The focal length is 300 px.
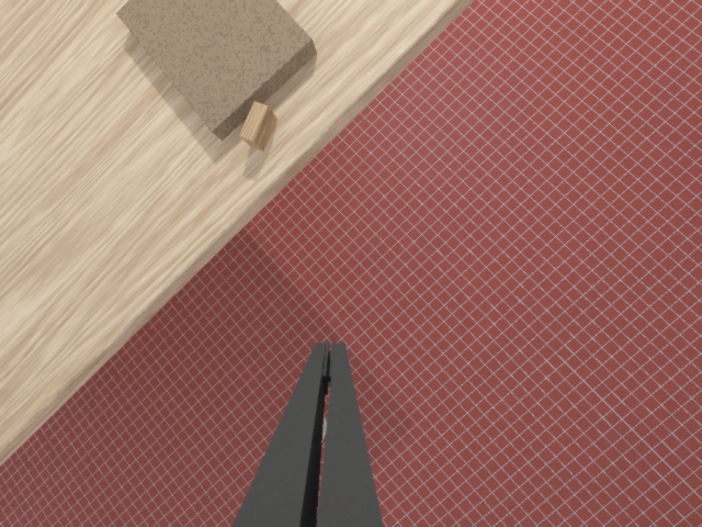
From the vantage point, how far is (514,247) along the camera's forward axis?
1.030 metres

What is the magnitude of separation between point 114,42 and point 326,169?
77.5 centimetres

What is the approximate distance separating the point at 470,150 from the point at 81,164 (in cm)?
107.7

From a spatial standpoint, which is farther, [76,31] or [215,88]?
[76,31]

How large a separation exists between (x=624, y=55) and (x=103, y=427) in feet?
7.901

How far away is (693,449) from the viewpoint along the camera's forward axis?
3.019 ft

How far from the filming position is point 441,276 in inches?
41.71

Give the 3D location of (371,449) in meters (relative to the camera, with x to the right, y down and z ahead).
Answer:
(0.073, 0.665, 1.057)

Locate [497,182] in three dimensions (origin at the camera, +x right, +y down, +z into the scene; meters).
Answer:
(0.521, -0.287, 1.052)

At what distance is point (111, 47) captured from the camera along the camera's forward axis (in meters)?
0.406

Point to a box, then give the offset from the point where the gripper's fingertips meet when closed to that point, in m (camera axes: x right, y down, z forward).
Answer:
(221, 52), offset (-0.148, -0.292, 0.227)

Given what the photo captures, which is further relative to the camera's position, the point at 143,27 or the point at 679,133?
the point at 679,133

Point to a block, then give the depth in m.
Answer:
[258, 126], 0.338 m

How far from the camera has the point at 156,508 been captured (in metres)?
1.159

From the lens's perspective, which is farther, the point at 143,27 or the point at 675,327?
the point at 675,327

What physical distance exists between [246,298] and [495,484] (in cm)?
109.5

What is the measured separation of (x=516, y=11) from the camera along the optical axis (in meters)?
1.079

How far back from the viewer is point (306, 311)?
112.1 centimetres

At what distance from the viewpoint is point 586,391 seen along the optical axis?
0.972 metres
